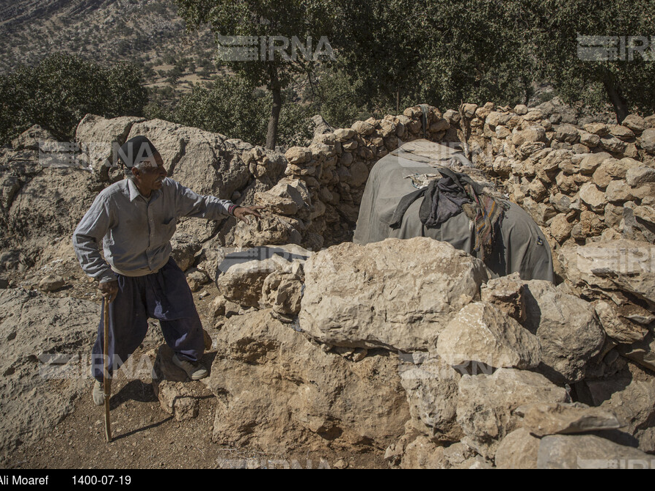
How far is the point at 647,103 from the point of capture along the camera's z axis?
1104 cm

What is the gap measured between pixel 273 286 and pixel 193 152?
3.53 meters

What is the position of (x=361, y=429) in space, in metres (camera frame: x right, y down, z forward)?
(0.19, 1.06, 2.36)

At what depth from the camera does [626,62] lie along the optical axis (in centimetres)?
1013

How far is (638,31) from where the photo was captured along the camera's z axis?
10.0 meters

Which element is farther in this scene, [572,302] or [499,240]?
[499,240]

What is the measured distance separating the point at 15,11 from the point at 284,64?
56.9 meters

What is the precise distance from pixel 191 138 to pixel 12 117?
1258 centimetres

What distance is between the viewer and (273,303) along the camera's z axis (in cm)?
270

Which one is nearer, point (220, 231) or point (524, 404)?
point (524, 404)

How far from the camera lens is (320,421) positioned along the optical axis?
8.04 feet

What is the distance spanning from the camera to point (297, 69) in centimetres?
995

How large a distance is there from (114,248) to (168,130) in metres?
3.52

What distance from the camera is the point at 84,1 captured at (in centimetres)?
5189

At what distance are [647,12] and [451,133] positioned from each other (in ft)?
21.4

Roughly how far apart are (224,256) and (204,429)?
4.16 feet

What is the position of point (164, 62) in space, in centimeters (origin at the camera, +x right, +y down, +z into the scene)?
(-1558, -1752, 3953)

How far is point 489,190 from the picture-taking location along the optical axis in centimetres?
514

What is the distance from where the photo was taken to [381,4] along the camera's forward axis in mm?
11161

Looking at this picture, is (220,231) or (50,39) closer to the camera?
(220,231)

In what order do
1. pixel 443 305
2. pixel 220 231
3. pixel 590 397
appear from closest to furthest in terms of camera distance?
1. pixel 443 305
2. pixel 590 397
3. pixel 220 231

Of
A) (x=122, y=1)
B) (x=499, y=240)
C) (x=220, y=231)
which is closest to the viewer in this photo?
(x=499, y=240)

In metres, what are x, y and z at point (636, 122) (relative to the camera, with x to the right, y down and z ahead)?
(4.06, -1.61, 5.34)
